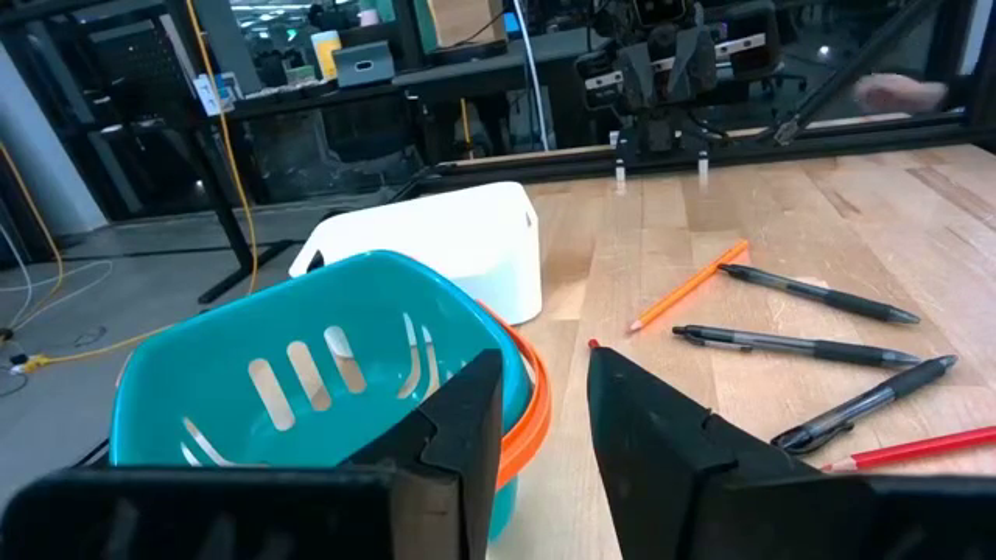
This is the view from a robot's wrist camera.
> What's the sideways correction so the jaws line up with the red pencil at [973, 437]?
0.221 metres to the right.
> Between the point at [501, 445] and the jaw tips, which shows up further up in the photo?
The jaw tips.
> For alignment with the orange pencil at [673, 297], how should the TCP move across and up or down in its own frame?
0.125 metres to the right and 0.091 metres down.
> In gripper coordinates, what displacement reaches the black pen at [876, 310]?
0.243 metres to the right, 0.076 metres down and 0.217 metres forward.
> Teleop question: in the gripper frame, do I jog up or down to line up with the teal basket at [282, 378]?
Down.
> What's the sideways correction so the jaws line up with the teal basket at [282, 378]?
0.165 metres to the left.
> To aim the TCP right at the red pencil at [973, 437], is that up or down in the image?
Down.
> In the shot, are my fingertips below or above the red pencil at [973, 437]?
Above.
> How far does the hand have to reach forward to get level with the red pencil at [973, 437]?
0.110 metres.
